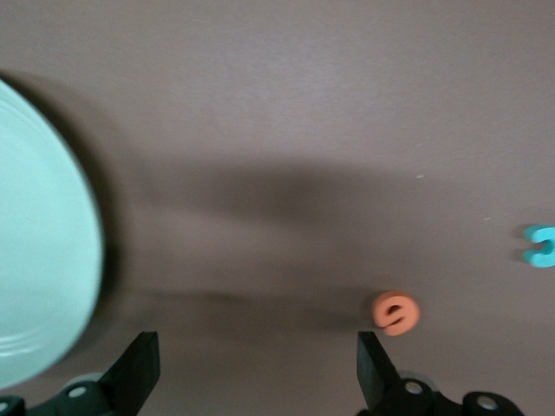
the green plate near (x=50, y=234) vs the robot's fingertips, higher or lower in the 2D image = higher
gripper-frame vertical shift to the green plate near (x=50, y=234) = 4.6 centimeters up
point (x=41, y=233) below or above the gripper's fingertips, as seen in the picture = above
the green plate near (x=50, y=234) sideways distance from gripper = 12.5 centimeters to the left
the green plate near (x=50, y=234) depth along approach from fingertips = 3.6 centimeters
